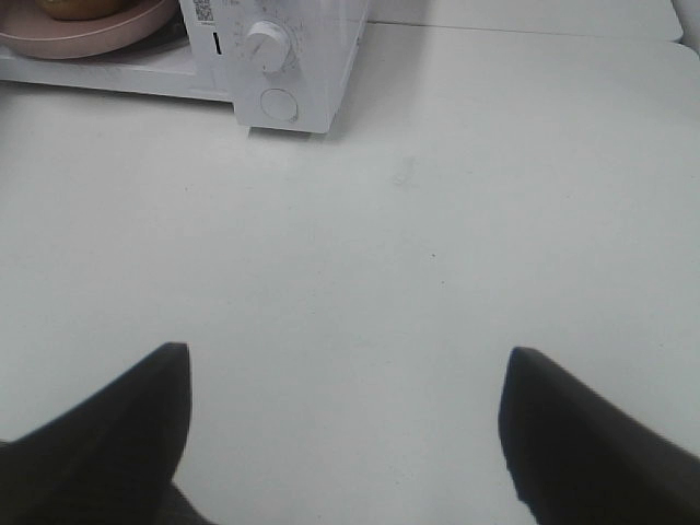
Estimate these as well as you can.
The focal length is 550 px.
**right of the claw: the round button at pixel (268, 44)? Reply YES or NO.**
NO

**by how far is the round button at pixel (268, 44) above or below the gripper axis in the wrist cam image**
In the eye-in-hand camera, the up/down gap between the gripper's aim and the round button at pixel (268, 44) is 2.5 inches up.

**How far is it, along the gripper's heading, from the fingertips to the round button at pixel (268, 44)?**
Projected onto the approach axis, the distance from the fingertips to the round button at pixel (268, 44) comes to 14.5 inches.

